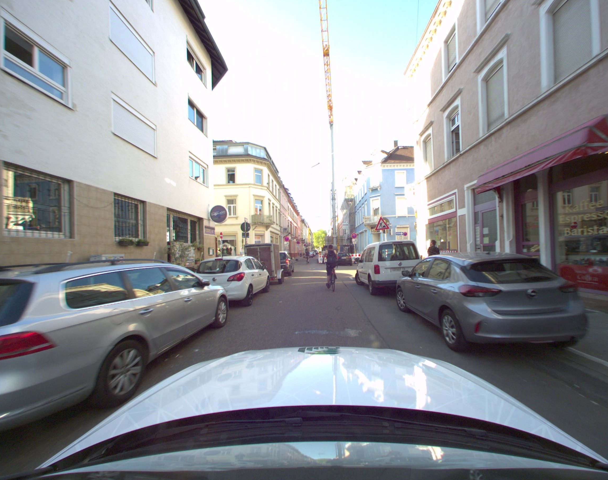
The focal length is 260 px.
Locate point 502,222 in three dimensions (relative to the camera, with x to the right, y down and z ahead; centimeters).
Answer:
(627, -54, 779)

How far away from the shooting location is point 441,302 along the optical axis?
12.9 ft

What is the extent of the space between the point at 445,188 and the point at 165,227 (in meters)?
12.1

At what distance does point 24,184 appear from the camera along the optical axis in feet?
19.5

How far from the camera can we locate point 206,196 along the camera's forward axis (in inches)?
569

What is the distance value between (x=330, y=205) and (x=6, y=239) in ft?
113

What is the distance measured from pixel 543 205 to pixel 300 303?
696 centimetres

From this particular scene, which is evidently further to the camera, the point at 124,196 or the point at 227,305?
the point at 124,196

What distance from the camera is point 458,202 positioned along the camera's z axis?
1032cm

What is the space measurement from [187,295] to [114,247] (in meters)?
5.36

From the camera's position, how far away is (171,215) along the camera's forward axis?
11521 mm

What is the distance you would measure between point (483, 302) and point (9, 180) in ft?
29.5

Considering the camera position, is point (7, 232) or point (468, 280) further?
point (7, 232)

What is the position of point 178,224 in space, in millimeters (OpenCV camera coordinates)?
(-5595, -678, 11848)

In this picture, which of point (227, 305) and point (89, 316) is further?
point (227, 305)

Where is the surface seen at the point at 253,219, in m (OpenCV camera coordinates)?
(-5.54, -2.24, 28.94)

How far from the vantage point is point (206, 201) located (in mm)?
14410

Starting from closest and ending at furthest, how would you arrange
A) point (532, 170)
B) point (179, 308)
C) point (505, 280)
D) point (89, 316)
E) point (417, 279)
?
point (89, 316) → point (505, 280) → point (179, 308) → point (417, 279) → point (532, 170)

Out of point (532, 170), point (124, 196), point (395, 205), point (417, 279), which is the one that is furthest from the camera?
point (395, 205)

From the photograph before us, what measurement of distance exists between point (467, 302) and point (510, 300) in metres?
0.53

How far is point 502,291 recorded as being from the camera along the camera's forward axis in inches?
129

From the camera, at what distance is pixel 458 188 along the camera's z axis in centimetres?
1031

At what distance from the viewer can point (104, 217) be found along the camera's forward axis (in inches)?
300
